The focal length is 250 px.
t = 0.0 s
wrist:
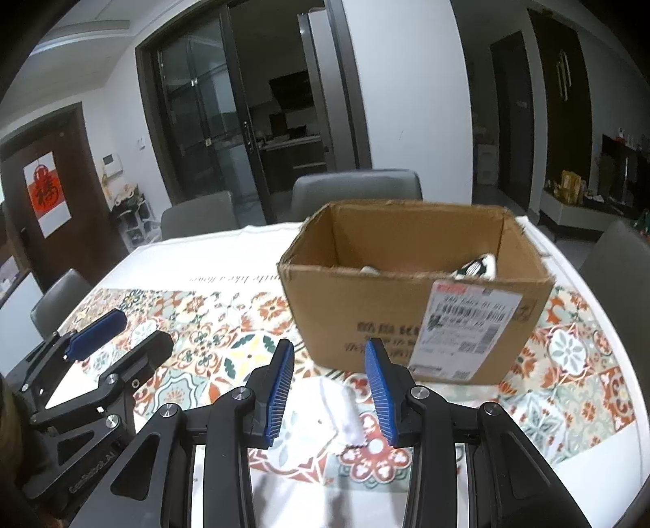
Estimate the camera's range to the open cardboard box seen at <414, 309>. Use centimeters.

18.4 centimetres from the camera.

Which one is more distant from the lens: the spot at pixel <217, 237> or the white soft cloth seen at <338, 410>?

The spot at pixel <217, 237> is further.

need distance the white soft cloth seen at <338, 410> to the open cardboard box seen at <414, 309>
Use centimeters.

My estimate is 12.8 centimetres.

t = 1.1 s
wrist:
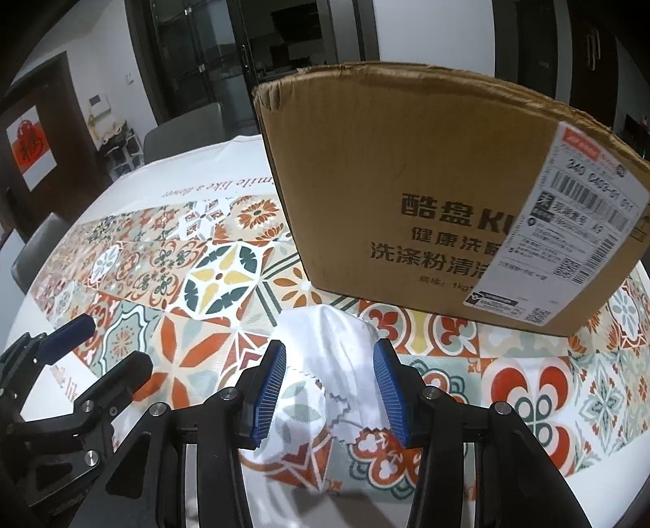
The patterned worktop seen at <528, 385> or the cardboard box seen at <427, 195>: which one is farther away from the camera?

The patterned worktop, by depth.

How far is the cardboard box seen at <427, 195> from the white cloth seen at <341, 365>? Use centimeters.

Straight line: 10.2 centimetres.

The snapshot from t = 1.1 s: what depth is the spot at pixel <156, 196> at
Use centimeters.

Maybe 39.7 centimetres.

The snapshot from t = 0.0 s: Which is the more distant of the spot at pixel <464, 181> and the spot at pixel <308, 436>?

It's the spot at pixel <464, 181>.

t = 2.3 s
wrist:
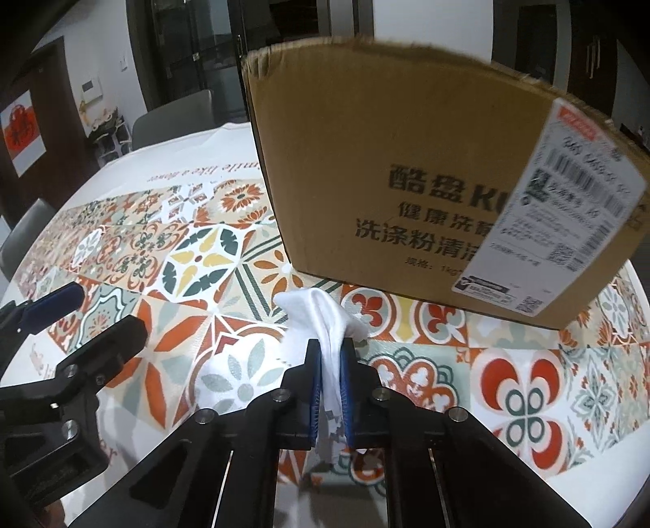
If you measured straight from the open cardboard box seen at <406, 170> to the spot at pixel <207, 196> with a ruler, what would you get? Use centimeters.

Approximately 26.5 centimetres.

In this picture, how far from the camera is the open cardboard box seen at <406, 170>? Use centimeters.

9.5 centimetres, roughly.

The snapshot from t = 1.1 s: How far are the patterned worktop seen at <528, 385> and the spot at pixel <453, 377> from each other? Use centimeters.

6.2 centimetres

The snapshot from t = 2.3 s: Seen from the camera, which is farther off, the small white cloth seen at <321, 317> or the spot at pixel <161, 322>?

The spot at pixel <161, 322> is more distant.

